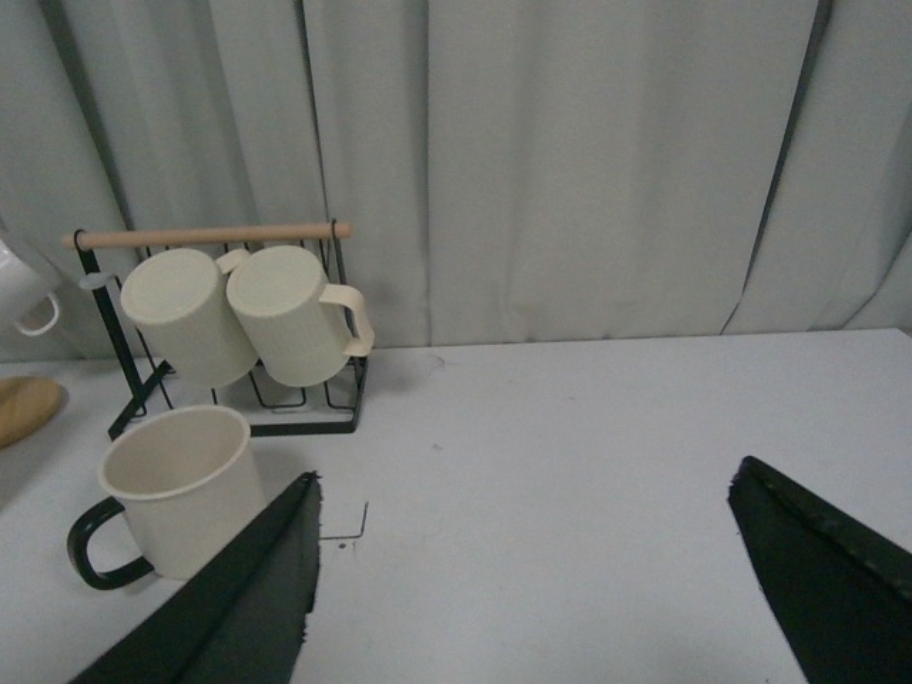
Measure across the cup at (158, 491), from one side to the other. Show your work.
Actual size ≈ 11.1 cm
Opposite edges: (144, 422), (178, 579)
Apparent size = sqrt((178 - 144)^2 + (579 - 422)^2) = 161 px
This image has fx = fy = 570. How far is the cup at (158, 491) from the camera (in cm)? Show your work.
Depth = focal length * actual size / apparent size = 570 * 11.1 / 161 = 39.3 cm
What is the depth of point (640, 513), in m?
0.435
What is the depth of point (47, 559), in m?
0.412
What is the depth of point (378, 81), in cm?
47.8
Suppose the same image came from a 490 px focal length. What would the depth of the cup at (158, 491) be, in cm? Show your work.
Depth = focal length * actual size / apparent size = 490 * 11.1 / 161 = 33.8 cm
